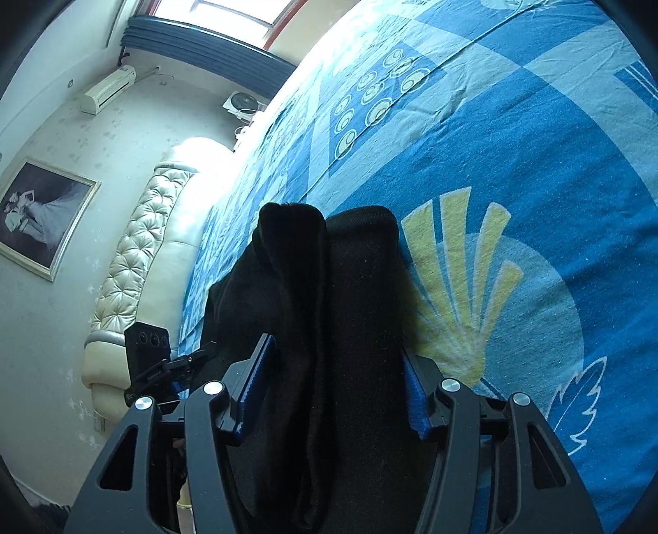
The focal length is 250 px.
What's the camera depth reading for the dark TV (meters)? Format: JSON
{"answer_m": null}
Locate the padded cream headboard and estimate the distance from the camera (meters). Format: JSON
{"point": [136, 255], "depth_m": 1.134}
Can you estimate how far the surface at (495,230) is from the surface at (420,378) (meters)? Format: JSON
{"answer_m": 0.065}
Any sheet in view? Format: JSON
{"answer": true}
